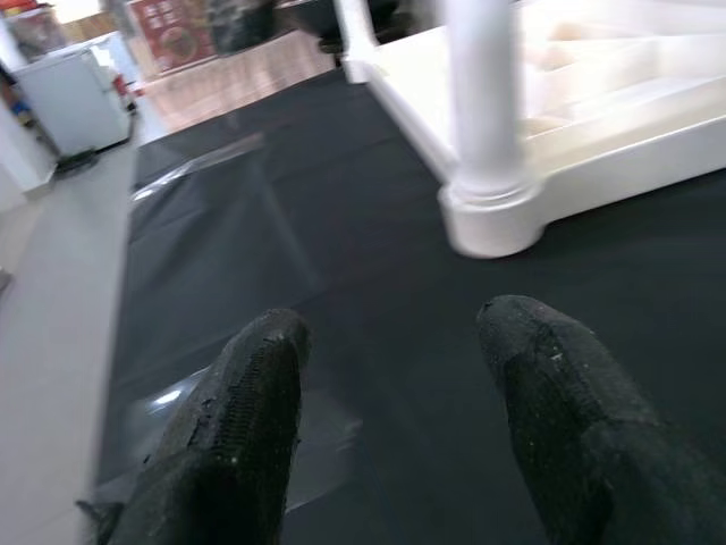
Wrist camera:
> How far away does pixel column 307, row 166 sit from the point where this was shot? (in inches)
19.3
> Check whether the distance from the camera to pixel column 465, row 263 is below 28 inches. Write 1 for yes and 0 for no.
1
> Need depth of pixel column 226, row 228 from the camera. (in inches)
17.0
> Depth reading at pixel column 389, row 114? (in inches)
21.0
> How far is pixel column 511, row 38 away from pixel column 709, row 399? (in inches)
6.8
